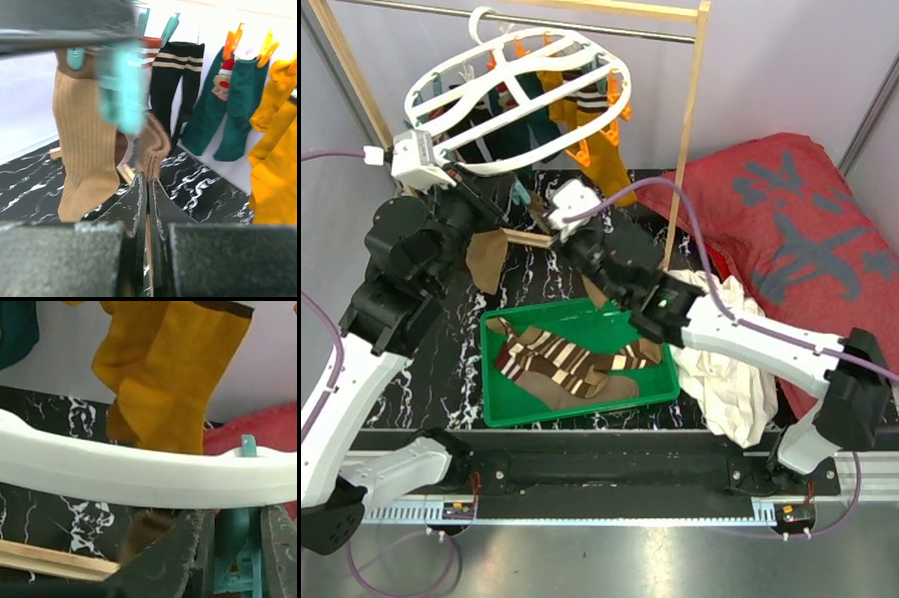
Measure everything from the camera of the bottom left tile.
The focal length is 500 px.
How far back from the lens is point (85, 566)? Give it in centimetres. 59cm.
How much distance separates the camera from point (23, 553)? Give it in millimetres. 571mm.
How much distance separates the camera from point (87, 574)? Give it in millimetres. 601mm.
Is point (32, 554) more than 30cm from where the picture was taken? Yes.
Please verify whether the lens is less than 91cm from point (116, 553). Yes.
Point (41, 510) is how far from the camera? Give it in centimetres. 64cm.
